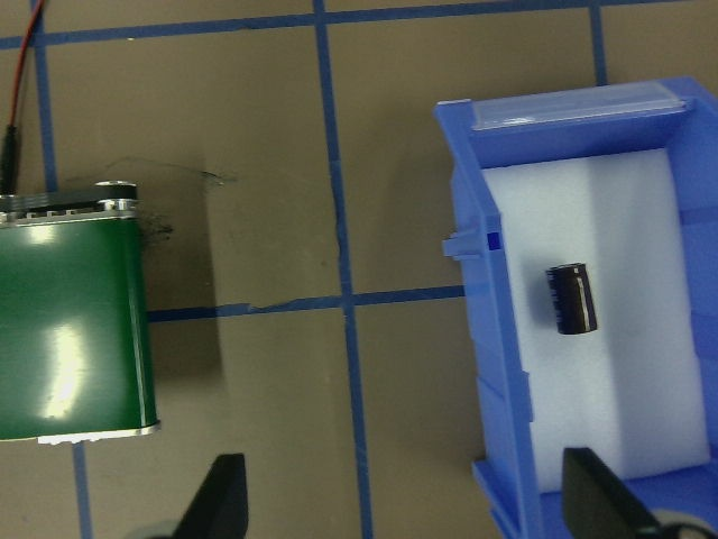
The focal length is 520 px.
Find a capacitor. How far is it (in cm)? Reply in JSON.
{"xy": [569, 283], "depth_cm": 39.1}
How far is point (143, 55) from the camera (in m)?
0.43
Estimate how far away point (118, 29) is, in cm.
43.1
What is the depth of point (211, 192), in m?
0.43
